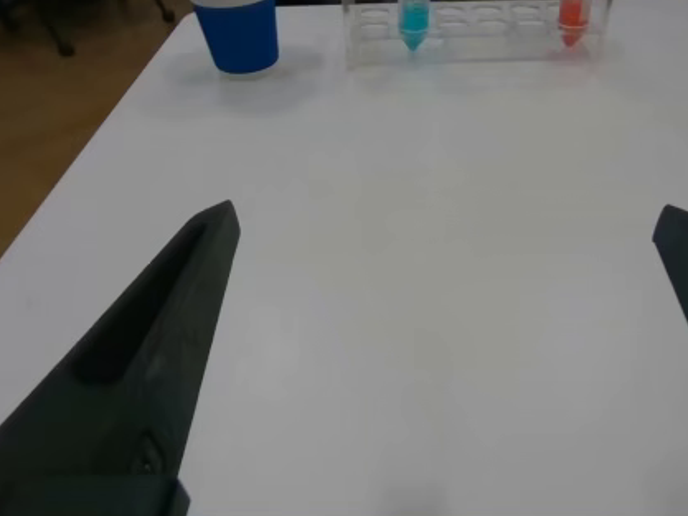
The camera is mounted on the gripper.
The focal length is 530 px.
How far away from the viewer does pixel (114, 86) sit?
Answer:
2.136 m, roughly.
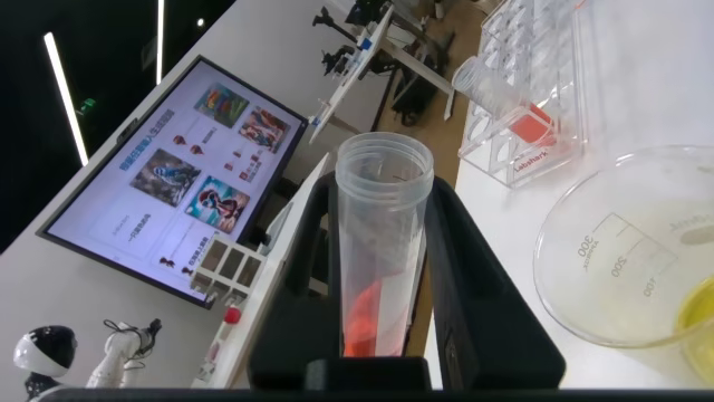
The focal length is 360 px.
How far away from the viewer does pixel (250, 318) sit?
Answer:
1.422 m, roughly.
